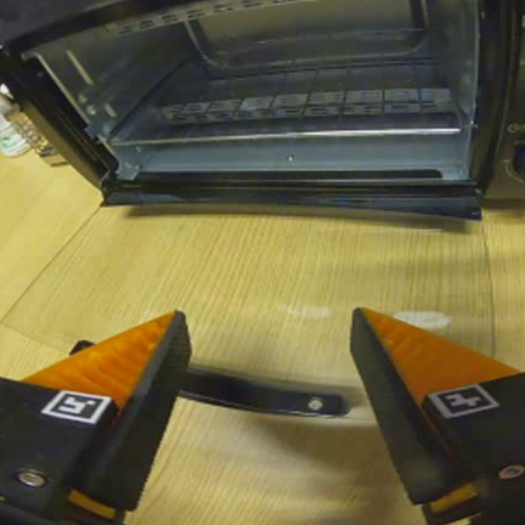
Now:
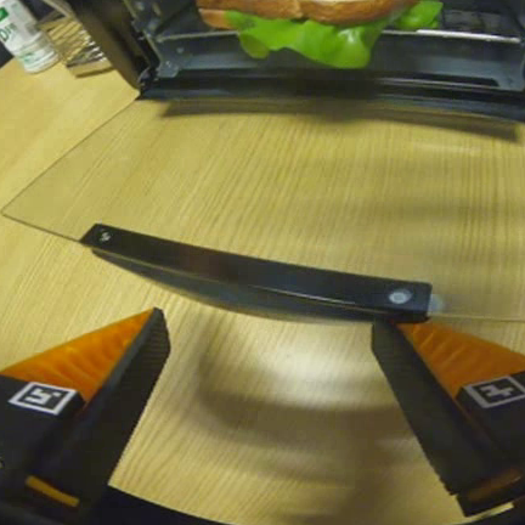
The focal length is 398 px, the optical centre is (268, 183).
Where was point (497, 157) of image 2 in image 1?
[444, 249]
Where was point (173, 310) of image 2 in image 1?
hidden
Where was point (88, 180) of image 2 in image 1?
[61, 279]
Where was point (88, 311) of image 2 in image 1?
hidden
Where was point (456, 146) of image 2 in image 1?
[402, 240]
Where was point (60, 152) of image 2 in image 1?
[37, 246]
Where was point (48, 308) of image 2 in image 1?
hidden
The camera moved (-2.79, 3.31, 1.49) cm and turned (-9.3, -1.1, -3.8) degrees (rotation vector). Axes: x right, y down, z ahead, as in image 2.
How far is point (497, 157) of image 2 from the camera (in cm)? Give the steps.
Match in image 1: (444, 249)
Lens distortion: too large to triangulate
Estimated depth ≈ 20.8 cm
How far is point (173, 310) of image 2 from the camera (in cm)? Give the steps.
Match in image 1: hidden, so can't triangulate
Estimated depth ≈ 20.6 cm
